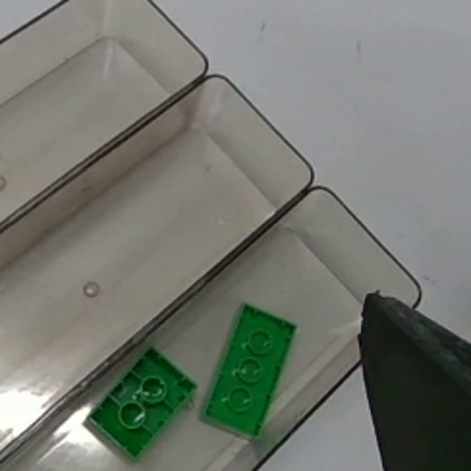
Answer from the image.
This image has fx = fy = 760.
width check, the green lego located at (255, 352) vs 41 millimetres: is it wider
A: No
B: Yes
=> A: No
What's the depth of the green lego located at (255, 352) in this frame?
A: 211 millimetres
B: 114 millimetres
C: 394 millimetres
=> C: 394 millimetres
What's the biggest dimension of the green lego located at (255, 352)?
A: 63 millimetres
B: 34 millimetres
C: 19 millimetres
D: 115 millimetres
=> A: 63 millimetres
